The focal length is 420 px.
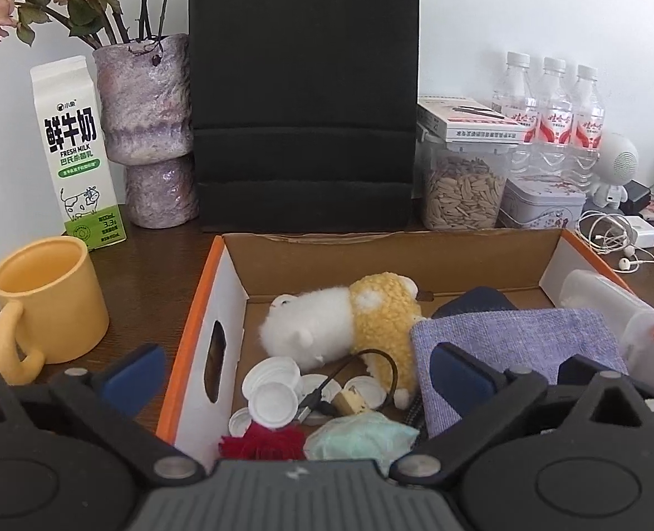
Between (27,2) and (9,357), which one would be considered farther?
(27,2)

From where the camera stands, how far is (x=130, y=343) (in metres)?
0.326

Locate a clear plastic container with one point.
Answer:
(606, 301)

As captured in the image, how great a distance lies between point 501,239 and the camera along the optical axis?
1.179ft

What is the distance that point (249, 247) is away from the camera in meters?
0.348

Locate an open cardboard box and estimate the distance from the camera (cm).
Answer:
(389, 257), 35.9 cm

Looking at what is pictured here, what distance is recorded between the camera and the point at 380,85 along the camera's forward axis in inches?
16.36

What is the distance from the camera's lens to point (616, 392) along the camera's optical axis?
0.253ft

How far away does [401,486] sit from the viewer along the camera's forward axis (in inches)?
2.28

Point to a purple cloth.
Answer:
[517,346]

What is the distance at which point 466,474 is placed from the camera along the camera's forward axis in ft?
0.192

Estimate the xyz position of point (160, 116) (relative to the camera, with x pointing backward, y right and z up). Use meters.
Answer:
(-0.424, -0.188, 0.169)

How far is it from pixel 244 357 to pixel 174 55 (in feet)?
1.117

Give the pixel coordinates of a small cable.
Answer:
(396, 374)

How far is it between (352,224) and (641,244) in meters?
0.418

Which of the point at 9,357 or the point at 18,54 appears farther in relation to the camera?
the point at 18,54

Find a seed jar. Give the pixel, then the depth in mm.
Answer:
[465, 190], 473 mm

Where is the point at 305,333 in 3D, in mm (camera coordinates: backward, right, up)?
(-279, -14, -46)

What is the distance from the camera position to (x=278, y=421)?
0.236 metres

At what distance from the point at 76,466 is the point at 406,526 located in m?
0.051

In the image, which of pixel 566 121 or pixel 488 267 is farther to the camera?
pixel 566 121

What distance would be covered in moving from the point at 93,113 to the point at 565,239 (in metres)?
0.512

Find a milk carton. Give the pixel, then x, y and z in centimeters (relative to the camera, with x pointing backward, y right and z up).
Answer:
(75, 151), at (-39.2, -28.1, 12.6)
